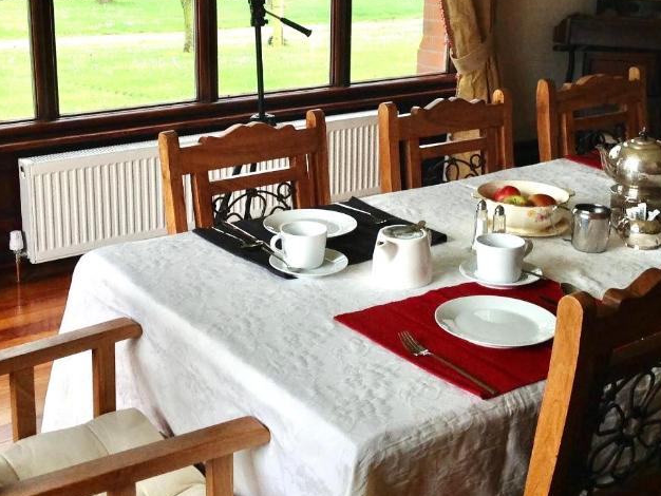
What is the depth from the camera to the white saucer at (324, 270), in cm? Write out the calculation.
Edge pixels: (271, 268), (347, 259)
Real span parallel to the image plane ≈ 15.5 cm
Apparent span = sqrt((347 - 271)^2 + (268 - 259)^2) = 77 px
Focal length ≈ 950 px
Distance = focal length * real span / apparent span = 950 * 15.5 / 77 = 191.2 cm
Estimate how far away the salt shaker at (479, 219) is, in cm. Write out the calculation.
Edge pixels: (480, 199), (476, 242)
Real span parallel to the image plane ≈ 9.5 cm
Apparent span = sqrt((480 - 476)^2 + (242 - 199)^2) = 43 px
Distance = focal length * real span / apparent span = 950 * 9.5 / 43 = 209.9 cm
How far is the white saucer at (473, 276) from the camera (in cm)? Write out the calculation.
Edge pixels: (459, 272), (542, 277)
Real span parallel to the image plane ≈ 16.6 cm
Apparent span = sqrt((542 - 459)^2 + (277 - 272)^2) = 83 px
Distance = focal length * real span / apparent span = 950 * 16.6 / 83 = 190.0 cm
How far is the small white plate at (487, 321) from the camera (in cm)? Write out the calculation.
Edge pixels: (434, 313), (555, 330)
Real span parallel to the image plane ≈ 21.6 cm
Apparent span = sqrt((555 - 434)^2 + (330 - 313)^2) = 122 px
Distance = focal length * real span / apparent span = 950 * 21.6 / 122 = 168.2 cm
